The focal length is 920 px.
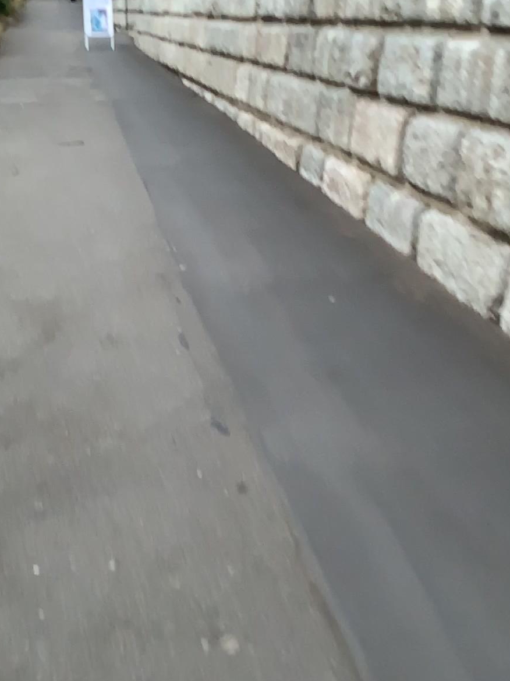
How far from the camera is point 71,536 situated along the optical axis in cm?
279

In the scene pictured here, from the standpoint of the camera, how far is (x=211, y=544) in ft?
9.05

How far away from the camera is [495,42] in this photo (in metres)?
4.56

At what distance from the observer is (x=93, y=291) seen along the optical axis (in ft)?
15.9

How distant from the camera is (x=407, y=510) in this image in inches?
115

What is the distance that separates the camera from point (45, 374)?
391 centimetres

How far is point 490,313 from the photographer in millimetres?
4552

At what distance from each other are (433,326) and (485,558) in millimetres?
1898

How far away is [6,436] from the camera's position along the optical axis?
3393 millimetres

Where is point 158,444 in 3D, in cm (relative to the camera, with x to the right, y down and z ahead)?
(-34, 37, 334)

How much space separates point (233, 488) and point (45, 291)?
7.25ft

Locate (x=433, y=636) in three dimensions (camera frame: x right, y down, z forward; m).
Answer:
(0.44, 0.72, 2.38)

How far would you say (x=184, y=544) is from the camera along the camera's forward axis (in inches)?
108

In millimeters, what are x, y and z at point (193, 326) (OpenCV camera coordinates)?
(-294, -67, 4418)

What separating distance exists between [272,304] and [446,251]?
1.02 meters
